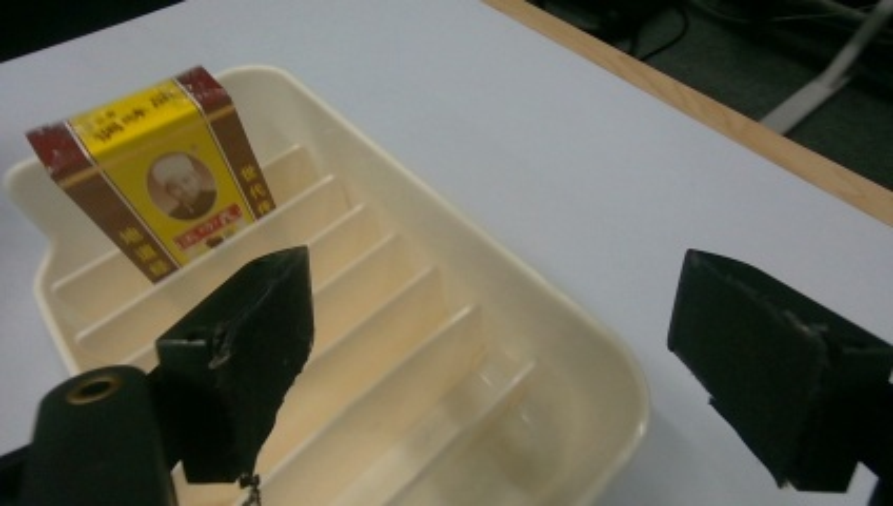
Operator: 0.041m of clearance, enough for the box at (150, 161)?
Robot: No
Operator: From where this photo was taken, how far away is the box at (150, 161)?
Robot: 0.153m
